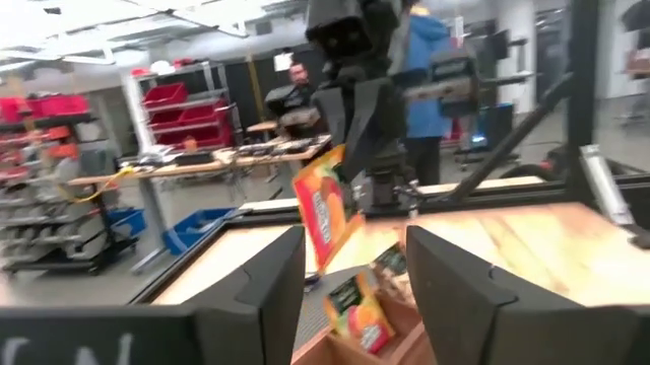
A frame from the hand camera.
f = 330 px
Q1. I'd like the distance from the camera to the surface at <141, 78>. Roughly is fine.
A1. 4.7 meters.

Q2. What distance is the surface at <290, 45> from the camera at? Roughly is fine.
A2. 4.7 meters.

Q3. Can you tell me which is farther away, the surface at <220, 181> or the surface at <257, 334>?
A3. The surface at <220, 181>.

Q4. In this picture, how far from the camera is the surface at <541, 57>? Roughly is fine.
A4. 3.8 meters.

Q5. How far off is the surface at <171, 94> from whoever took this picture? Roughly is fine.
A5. 4.6 meters.

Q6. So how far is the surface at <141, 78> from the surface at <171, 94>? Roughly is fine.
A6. 0.6 meters.

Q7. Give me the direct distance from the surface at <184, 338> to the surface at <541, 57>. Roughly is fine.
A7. 4.8 meters.

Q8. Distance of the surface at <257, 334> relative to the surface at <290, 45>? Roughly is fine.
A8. 5.1 meters.

